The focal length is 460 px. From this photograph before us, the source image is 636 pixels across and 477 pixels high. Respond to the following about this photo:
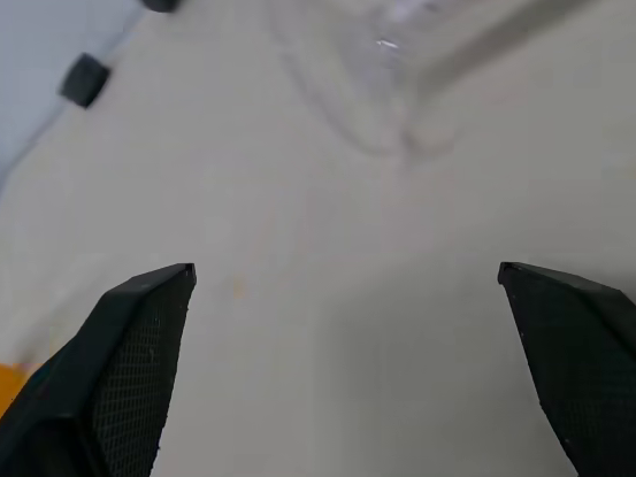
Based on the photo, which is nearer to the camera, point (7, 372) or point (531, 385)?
point (531, 385)

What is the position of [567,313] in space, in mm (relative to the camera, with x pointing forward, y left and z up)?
(79, -43, -13)

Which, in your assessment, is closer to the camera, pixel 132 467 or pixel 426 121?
pixel 132 467

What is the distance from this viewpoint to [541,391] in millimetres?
86

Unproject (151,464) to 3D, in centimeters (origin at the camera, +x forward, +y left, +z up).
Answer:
(7.4, 2.8, -3.7)

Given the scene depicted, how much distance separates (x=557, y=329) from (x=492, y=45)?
107 mm

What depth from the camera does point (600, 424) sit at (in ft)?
0.232

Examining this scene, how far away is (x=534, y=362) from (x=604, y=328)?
2.2 centimetres

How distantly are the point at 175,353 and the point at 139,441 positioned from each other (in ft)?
0.070

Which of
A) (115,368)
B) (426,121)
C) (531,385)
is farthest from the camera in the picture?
(426,121)

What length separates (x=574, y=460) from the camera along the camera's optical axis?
77 millimetres

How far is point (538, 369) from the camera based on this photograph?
0.287ft

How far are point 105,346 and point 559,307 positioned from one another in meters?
0.075

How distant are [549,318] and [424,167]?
0.258ft

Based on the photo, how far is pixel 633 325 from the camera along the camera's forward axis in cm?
6.9

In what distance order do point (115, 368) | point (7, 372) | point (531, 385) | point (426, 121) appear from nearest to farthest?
1. point (115, 368)
2. point (531, 385)
3. point (426, 121)
4. point (7, 372)

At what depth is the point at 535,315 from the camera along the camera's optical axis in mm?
90

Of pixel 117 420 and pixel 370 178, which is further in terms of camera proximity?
pixel 370 178

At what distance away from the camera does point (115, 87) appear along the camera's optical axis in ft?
1.673

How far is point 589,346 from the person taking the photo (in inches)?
2.88

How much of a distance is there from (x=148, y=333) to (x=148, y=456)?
0.020m

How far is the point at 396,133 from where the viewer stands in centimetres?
16.6

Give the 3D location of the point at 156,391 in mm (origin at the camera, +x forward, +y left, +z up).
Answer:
(77, 28, -26)
